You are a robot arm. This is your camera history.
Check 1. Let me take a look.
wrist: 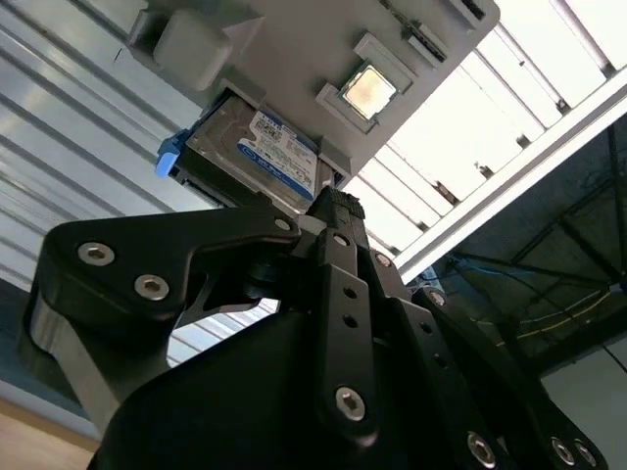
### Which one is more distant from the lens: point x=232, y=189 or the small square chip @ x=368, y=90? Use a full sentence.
In terms of distance to the camera, between point x=232, y=189 and the small square chip @ x=368, y=90 the larger belongs to the small square chip @ x=368, y=90.

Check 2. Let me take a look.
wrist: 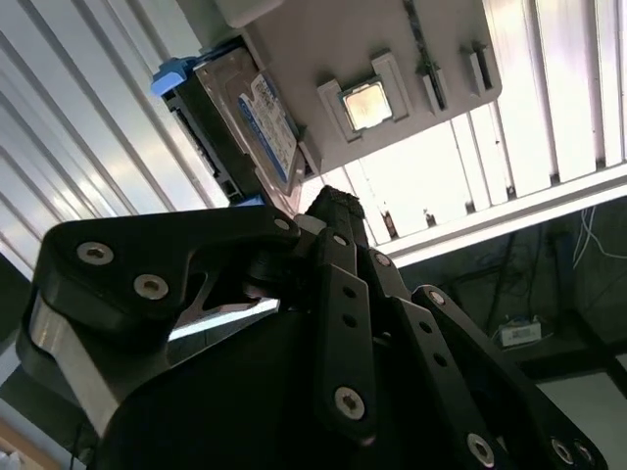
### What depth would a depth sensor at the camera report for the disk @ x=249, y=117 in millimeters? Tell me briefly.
The disk @ x=249, y=117 appears at a camera distance of 226 mm.

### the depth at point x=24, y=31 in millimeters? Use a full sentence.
The estimated depth of point x=24, y=31 from the camera is 317 mm.

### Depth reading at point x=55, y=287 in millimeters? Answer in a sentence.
The distance between the camera and point x=55, y=287 comes out to 71 mm.

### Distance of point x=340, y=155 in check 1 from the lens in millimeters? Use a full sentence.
The distance between the lens and point x=340, y=155 in check 1 is 342 mm.

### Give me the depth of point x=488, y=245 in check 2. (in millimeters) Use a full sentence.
The camera is separated from point x=488, y=245 in check 2 by 1369 mm.

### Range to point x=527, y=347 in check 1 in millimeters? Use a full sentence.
Relative to the camera, point x=527, y=347 in check 1 sits at a depth of 1572 mm.

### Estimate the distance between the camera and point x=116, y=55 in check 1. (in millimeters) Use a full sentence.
The estimated depth of point x=116, y=55 in check 1 from the camera is 323 mm.

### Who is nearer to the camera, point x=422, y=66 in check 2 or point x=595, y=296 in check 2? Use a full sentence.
Of point x=422, y=66 in check 2 and point x=595, y=296 in check 2, the shallower in depth is point x=422, y=66 in check 2.

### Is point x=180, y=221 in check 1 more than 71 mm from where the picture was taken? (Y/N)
Y

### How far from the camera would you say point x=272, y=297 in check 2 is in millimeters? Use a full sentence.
The camera is separated from point x=272, y=297 in check 2 by 113 mm.

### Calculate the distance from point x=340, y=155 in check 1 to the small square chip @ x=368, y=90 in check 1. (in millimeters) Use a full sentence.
Between point x=340, y=155 in check 1 and the small square chip @ x=368, y=90 in check 1, the distance is 59 mm.

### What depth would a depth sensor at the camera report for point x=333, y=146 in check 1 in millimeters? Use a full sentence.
The range from the camera to point x=333, y=146 in check 1 is 346 mm.

